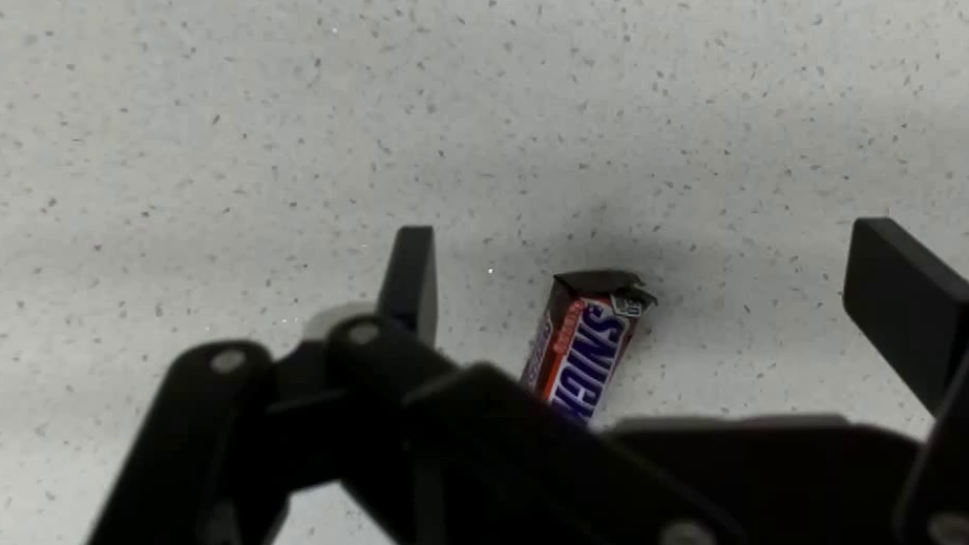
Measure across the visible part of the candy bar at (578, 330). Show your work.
Actual size ≈ 3.1 cm
Endpoints: (544, 312), (622, 355)
Size in pixels = √((622 − 544)² + (355 − 312)²) = 89 px
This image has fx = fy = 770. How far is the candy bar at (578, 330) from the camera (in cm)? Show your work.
Depth = focal length × actual size ÷ size in pixels = 770 × 3.1 ÷ 89 = 26.8 cm
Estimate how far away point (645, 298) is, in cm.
27.5
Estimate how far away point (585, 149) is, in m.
0.276
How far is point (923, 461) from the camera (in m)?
0.078
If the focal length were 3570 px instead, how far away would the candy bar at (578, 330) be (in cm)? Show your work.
Depth = focal length × actual size ÷ size in pixels = 3570 × 3.1 ÷ 89 = 124.3 cm
